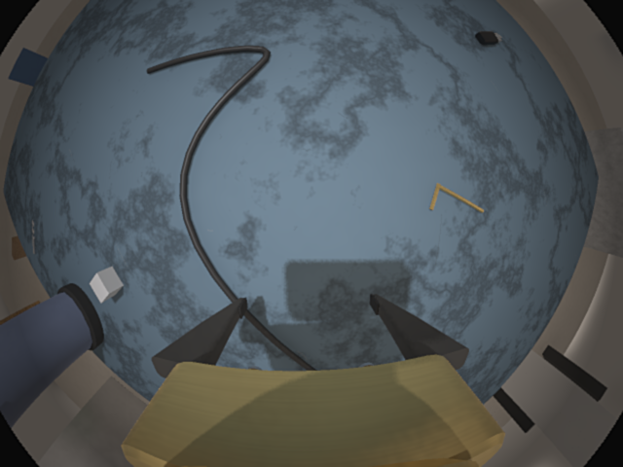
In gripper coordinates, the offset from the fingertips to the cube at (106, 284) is 19 centimetres to the left, 1 centimetre down and 1 centimetre forward.
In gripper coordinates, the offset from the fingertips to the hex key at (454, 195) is 12 centimetres to the right, 7 centimetres up and 3 centimetres forward.
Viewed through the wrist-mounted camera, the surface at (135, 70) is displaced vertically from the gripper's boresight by 20 centimetres up.
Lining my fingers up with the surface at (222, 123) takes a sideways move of 6 centimetres to the left.
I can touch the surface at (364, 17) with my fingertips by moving 5 centimetres to the right, 24 centimetres up and 4 centimetres forward.
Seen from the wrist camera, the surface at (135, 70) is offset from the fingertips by 17 centimetres to the left.
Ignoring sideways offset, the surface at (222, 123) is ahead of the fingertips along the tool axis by 3 centimetres.
